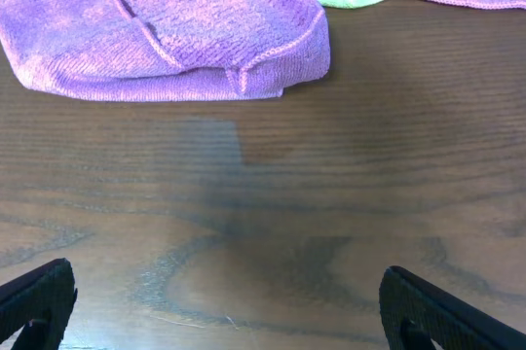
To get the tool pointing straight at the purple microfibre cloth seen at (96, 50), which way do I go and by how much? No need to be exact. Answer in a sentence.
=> Move the gripper 8 centimetres left and 6 centimetres up.
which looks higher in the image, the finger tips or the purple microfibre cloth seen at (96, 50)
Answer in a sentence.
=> In the image, the purple microfibre cloth seen at (96, 50) appears higher than the finger tips.
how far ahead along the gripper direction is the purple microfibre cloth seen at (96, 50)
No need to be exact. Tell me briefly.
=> 13 centimetres more.
